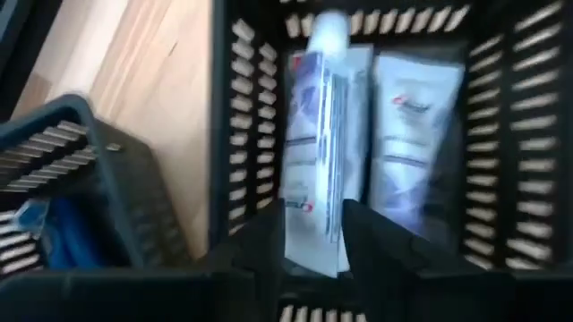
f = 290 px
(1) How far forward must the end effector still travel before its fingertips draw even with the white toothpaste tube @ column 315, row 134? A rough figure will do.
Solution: 2 centimeters
